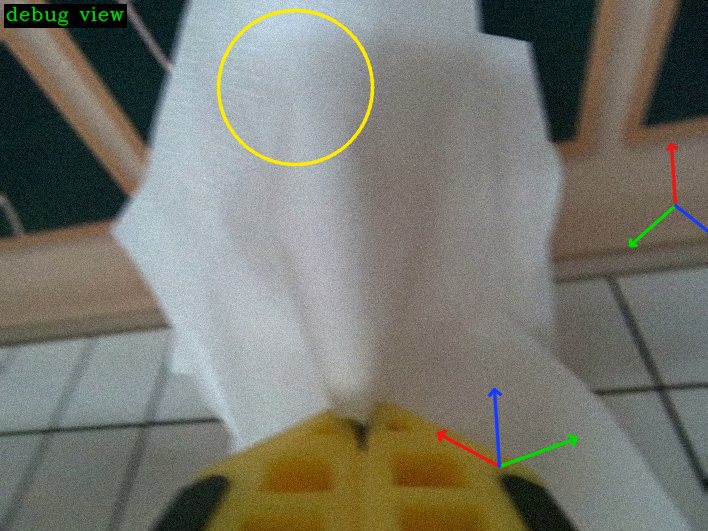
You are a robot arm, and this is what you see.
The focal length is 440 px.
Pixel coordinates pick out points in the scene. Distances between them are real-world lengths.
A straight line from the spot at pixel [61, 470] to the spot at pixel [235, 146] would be 37.9 cm long.
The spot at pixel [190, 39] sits 11.9 cm from the camera.
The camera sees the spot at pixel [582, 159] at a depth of 32.1 cm.
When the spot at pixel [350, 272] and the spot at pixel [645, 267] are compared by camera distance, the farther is the spot at pixel [645, 267].
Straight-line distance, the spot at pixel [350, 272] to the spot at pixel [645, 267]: 36.4 cm.
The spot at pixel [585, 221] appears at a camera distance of 36.5 cm.
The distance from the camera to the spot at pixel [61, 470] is 36.4 cm.
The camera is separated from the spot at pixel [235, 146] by 12.6 cm.
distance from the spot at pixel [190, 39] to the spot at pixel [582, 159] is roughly 29.5 cm
